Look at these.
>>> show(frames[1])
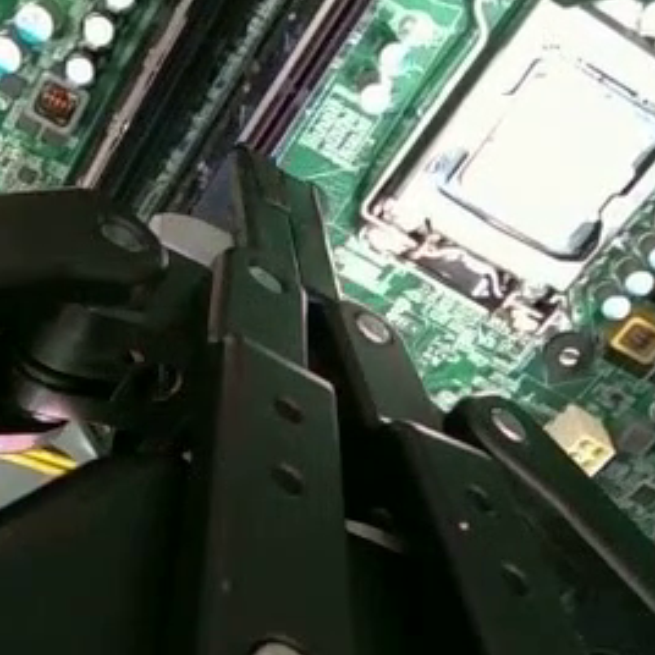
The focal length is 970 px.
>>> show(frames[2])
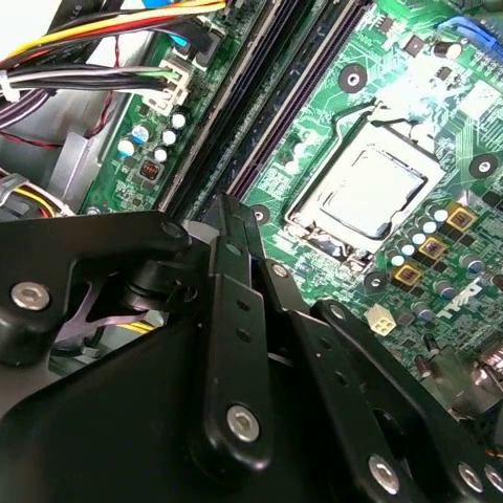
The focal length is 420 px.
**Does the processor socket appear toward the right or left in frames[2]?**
Right

